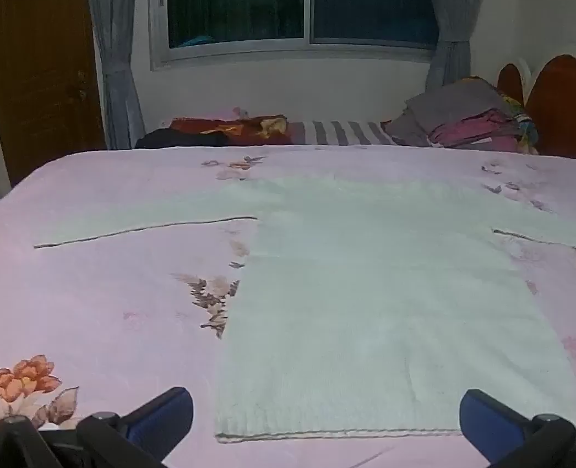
Tell me how far into the scene the wooden door located at (x=41, y=48) sits, measured from the camera. -> approximately 1.91 meters
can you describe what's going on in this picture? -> a pale green long-sleeved garment is spread out flat on a pink floral sheet, with two dark gripper tips at the bottom corners. behind it are some piled-up fabrics, a window with grey curtains and a brown door.
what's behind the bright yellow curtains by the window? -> the curtains are grey, not yellow
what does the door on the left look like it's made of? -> it looks like it's made of brown wood.
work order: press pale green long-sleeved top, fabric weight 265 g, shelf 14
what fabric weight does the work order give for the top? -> 265 g
